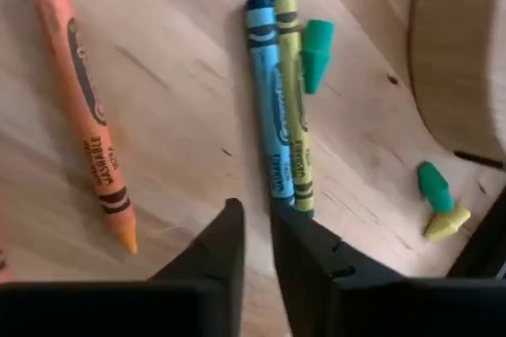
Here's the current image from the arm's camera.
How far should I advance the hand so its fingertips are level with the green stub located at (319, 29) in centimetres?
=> Roughly 2.3 cm
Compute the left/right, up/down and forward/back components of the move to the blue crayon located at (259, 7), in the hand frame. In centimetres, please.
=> Left 0.2 cm, up 6.4 cm, forward 1.6 cm
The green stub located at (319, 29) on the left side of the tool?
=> Nope
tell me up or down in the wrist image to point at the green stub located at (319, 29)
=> Up
